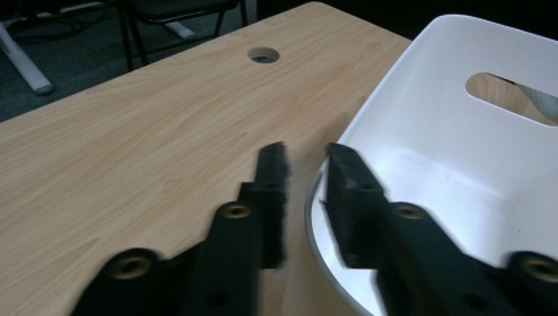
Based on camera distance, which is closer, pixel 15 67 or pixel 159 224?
pixel 159 224

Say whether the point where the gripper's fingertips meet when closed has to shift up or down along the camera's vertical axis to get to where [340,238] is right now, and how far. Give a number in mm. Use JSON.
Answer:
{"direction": "down", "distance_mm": 17}

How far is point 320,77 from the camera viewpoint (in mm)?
418

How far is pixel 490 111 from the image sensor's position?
0.844 ft

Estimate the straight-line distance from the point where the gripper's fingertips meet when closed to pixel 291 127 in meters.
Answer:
0.23

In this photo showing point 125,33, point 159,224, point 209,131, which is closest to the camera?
point 159,224

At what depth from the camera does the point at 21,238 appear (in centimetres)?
22.9

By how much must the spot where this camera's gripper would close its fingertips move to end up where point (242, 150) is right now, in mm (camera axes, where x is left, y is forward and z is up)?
(49, 197, 16)

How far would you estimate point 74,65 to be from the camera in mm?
1378

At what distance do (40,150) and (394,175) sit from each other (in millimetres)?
361

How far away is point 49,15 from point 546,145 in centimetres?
222.3

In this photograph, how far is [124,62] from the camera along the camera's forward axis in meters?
1.42

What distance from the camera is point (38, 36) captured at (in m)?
1.52

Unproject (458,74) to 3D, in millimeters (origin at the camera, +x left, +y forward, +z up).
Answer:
(-161, 255, 75)

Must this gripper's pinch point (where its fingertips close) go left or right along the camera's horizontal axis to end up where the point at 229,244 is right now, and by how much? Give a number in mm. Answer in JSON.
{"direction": "left", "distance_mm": 20}

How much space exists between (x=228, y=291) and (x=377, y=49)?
1.699ft

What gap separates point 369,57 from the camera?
1.537ft

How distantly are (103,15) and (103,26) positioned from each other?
5.99 inches

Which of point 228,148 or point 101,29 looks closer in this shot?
point 228,148

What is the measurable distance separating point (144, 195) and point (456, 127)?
0.31 meters

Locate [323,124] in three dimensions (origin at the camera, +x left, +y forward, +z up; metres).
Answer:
(-0.054, 0.349, 0.042)

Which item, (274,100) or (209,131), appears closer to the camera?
(209,131)

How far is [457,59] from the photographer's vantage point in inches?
9.70

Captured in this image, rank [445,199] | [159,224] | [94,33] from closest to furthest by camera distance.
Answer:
[159,224], [445,199], [94,33]

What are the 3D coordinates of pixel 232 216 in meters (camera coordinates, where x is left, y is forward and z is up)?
(0.012, 0.071, -0.014)

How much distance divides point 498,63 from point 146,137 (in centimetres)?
33.7

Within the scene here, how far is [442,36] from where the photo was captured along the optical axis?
238mm
